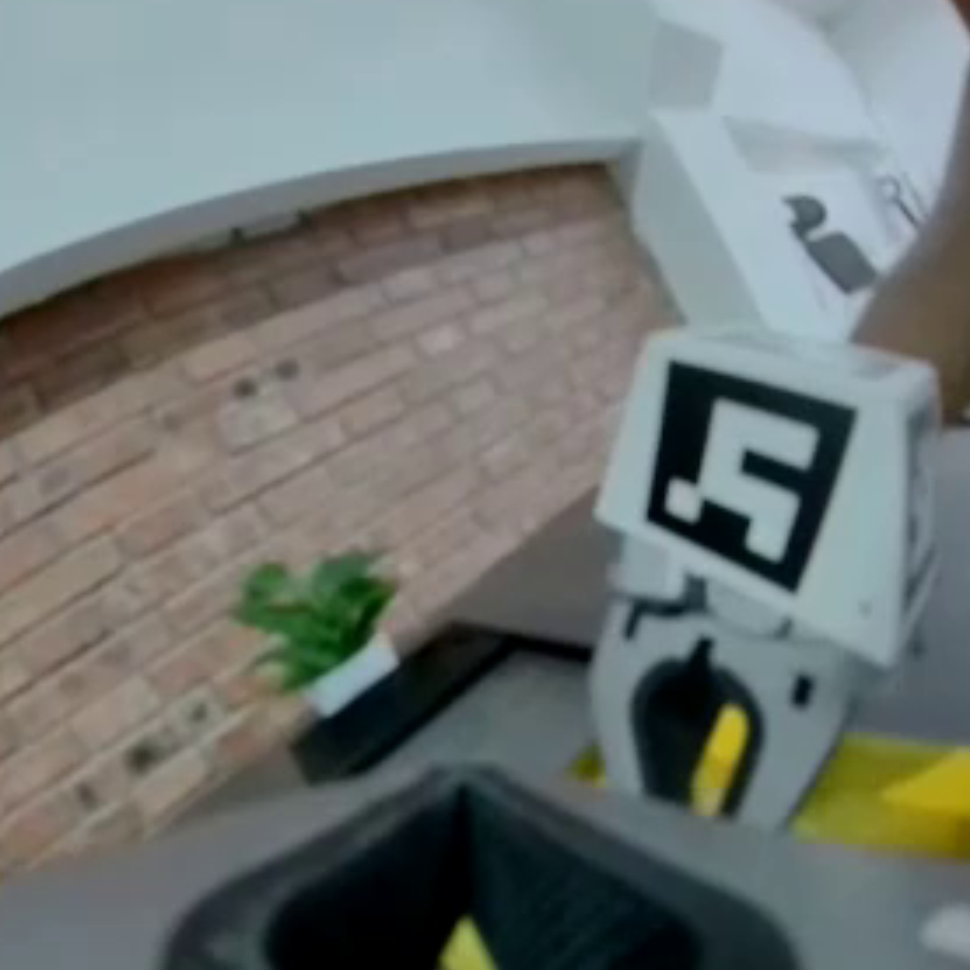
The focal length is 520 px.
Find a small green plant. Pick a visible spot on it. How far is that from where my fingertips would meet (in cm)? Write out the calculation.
Where the fingertips would meet: at (490, 749), depth ≈ 11.0 cm
Small green plant: at (323, 618), depth ≈ 48.1 cm
Forward = object depth - fingertip depth = 48.1 - 11.0 = 37.1 cm
Right of the fingertips ≈ -13.0 cm
Down from the fingertips ≈ 5.0 cm
Distance = sqrt(forward^2 + right^2 + down^2) = sqrt(37.1^2 + (-13.0)^2 + 5.0^2) = 39.6 cm
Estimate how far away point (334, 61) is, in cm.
67.2
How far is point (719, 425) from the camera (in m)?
0.121
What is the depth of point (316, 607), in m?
0.479
